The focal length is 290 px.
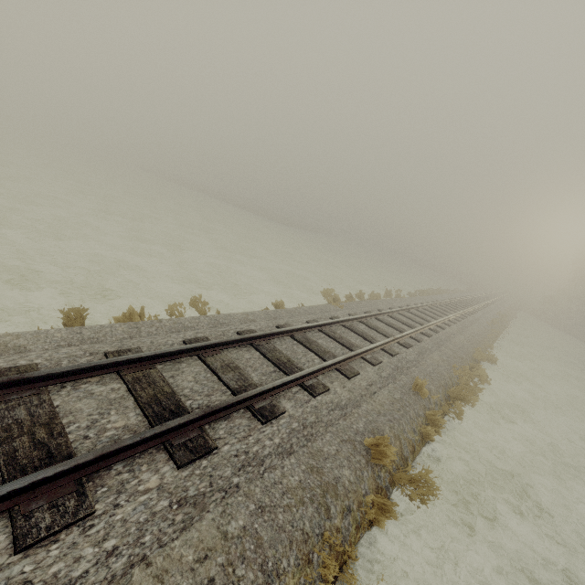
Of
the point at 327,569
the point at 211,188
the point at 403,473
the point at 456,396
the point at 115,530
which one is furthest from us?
the point at 211,188

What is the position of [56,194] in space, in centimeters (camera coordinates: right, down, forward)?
(-1534, -638, 1898)

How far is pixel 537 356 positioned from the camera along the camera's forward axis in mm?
20422

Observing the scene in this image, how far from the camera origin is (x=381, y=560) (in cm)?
445

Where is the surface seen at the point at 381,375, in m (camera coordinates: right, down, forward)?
(2.33, 2.17, 7.66)

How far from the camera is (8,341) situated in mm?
4637

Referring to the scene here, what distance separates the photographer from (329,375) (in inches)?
263

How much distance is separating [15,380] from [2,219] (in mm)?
13035

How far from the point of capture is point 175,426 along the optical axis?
3.75 m

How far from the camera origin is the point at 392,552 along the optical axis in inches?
184

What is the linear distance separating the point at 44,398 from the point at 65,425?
1.65 feet

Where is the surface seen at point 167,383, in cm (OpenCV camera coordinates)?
(-198, 144, 464)

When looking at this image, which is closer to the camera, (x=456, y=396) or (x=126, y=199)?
(x=456, y=396)

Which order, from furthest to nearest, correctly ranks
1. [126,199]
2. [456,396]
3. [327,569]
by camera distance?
[126,199] > [456,396] > [327,569]

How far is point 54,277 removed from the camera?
9.30m

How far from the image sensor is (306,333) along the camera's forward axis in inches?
335

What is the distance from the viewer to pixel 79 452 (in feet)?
10.7

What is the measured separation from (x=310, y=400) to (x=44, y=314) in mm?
7033

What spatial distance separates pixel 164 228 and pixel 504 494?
2116cm

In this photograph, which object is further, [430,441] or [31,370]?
[430,441]

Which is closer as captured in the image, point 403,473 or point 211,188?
point 403,473

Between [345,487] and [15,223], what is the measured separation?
15998 millimetres

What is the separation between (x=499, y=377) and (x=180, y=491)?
15316 mm
